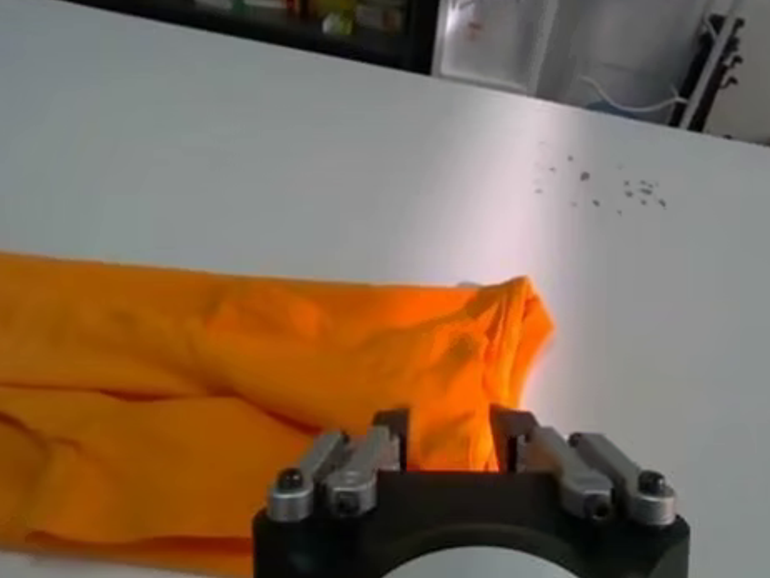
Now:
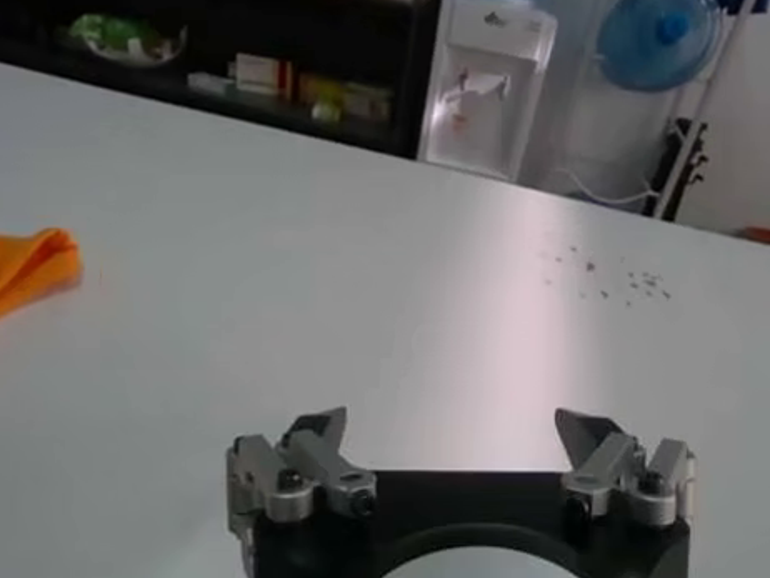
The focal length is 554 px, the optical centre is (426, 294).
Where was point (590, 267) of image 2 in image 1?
[585, 176]
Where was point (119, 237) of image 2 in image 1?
[117, 159]
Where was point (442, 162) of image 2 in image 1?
[456, 74]
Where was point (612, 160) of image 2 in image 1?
[638, 66]
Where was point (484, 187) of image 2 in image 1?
[486, 99]
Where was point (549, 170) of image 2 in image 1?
[570, 80]
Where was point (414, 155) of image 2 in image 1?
[427, 68]
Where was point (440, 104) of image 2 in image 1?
[454, 10]
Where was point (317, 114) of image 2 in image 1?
[328, 27]
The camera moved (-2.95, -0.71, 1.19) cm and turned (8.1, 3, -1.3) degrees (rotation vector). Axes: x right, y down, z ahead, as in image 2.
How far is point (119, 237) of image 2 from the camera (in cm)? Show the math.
Same point in image 1: (117, 159)
Lens distortion: small
Without the rotation = (117, 159) rotated by (-8.1, -3, 1.3) degrees = (89, 230)
Shift in x = 89 - 119 = -30 px
Pixels from centre = 89 - 426 = -337 px
Depth = (focal length × move right - pixels from centre × move ahead) / shift = (554 × (-2.95) - (-337) × 1.19) / (-30) = (-1634.3 - (-401.03)) / (-30) = -1233.27 / (-30) = 41.1 cm
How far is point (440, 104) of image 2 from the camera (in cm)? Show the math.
Same point in image 1: (454, 10)
Lens distortion: small
Without the rotation = (454, 10) rotated by (-8.1, -3, 1.3) degrees = (429, 103)
Shift in x = 429 - 440 = -11 px
Pixels from centre = 429 - 426 = 3 px
Depth = (focal length × move right - pixels from centre × move ahead) / shift = (554 × (-2.95) - 3 × 1.19) / (-11) = (-1634.3 - 3.57) / (-11) = -1637.87 / (-11) = 148.9 cm
